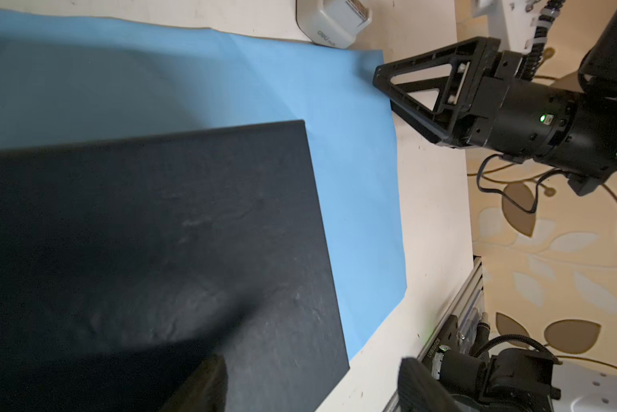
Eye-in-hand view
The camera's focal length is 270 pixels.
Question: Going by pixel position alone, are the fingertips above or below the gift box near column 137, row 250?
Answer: Below.

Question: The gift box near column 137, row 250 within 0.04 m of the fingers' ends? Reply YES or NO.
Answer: NO.

